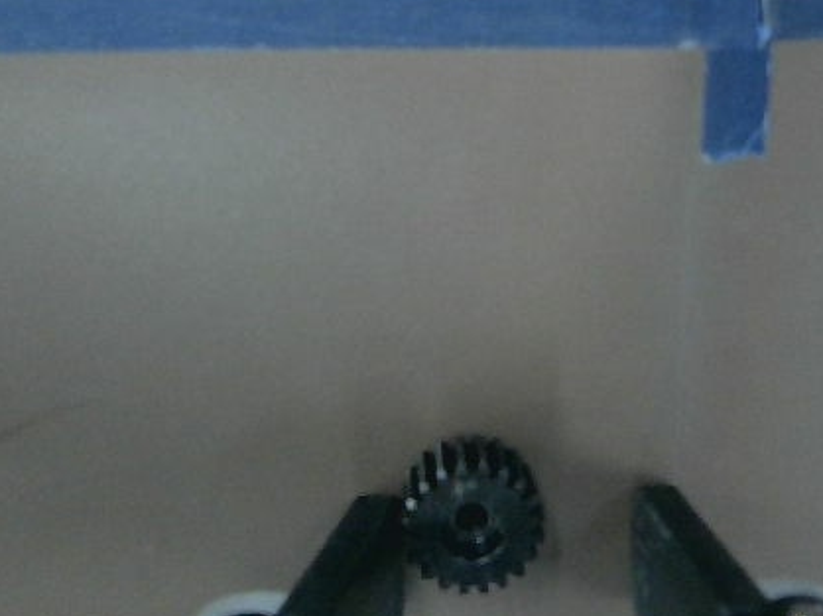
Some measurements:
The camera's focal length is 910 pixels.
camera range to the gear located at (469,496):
14 centimeters.
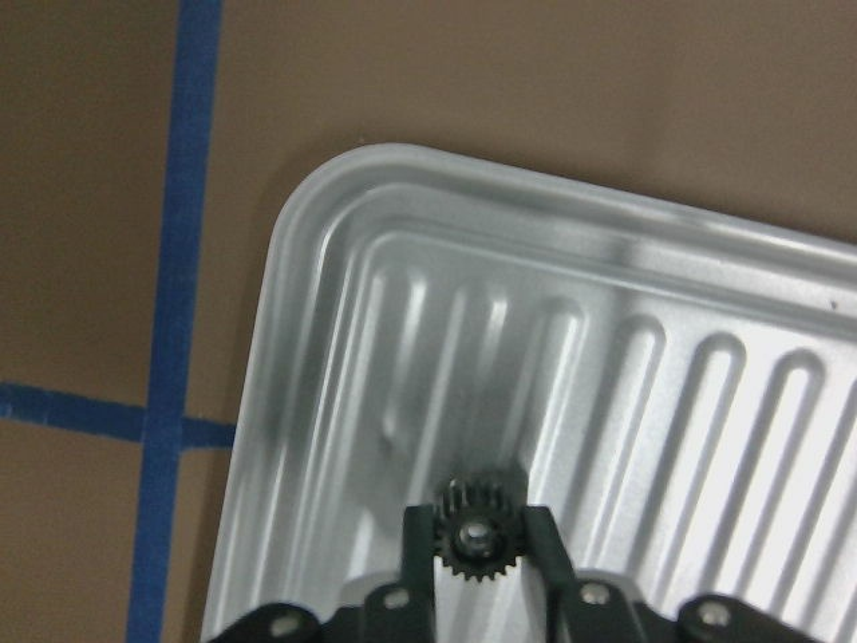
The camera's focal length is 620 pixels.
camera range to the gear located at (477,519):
15 centimeters.
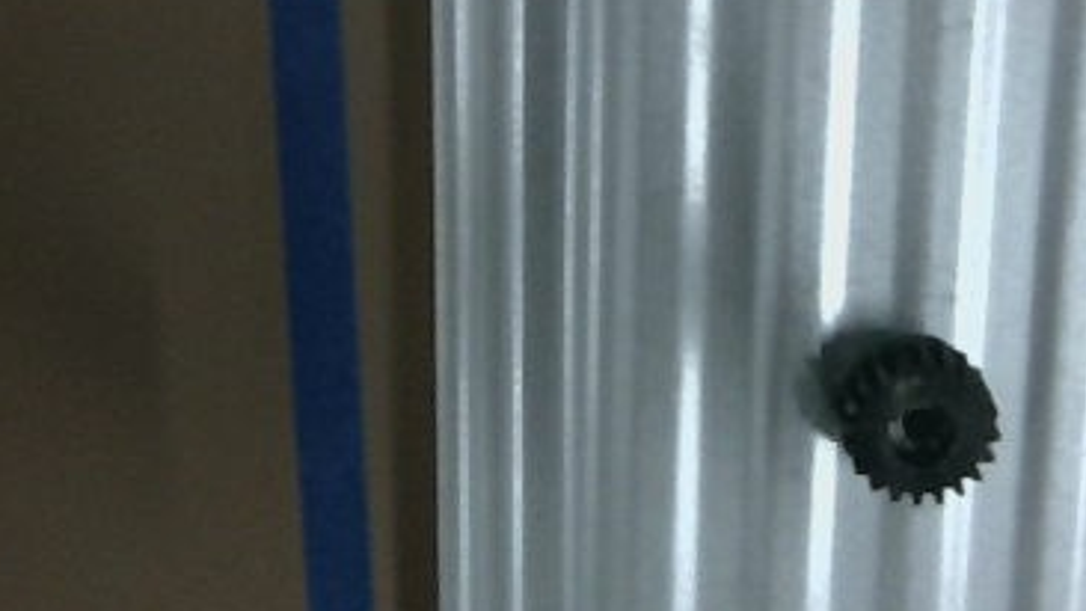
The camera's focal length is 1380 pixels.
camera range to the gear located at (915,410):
19 centimeters.
